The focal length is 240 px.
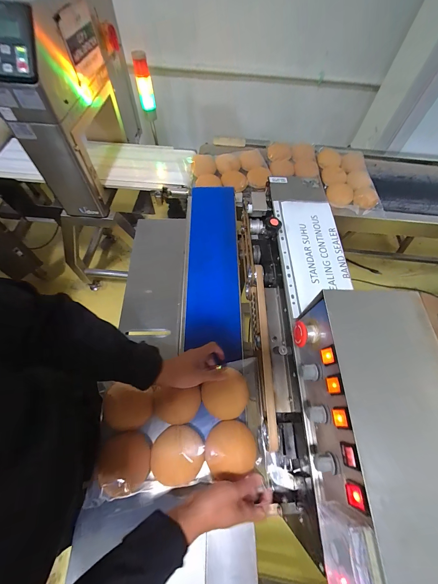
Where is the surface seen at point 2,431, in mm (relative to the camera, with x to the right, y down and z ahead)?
(-391, 253, 442)

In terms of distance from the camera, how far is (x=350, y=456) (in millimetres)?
275

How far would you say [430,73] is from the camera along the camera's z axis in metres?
0.812

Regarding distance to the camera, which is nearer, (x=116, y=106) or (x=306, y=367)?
(x=306, y=367)

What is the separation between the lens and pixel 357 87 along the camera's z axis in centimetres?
129.9

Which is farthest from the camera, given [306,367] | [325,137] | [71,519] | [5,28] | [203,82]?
[325,137]

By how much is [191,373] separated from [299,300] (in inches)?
9.91

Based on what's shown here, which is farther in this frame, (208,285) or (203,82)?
(203,82)

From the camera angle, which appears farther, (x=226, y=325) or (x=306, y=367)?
(x=226, y=325)

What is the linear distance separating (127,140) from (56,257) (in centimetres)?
92.8

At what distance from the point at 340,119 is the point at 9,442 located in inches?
79.31

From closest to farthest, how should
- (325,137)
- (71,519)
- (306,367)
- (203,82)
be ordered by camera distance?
1. (306,367)
2. (71,519)
3. (203,82)
4. (325,137)

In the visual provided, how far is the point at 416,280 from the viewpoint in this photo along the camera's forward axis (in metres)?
1.547

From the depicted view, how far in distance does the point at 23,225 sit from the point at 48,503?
139.5 cm

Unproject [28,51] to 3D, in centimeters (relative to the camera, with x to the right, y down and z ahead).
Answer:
(-42.0, -53.0, 53.7)

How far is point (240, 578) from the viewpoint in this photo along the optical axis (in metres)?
0.405

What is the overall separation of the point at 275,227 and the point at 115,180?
69.8cm

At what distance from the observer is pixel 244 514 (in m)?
0.371

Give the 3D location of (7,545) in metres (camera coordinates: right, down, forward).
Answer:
(-0.338, 0.405, 0.390)

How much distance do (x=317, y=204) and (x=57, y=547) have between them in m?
0.841

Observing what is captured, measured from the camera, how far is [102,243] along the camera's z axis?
1596mm

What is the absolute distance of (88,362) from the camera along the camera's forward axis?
18.98 inches

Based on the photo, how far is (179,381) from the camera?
1.419 ft
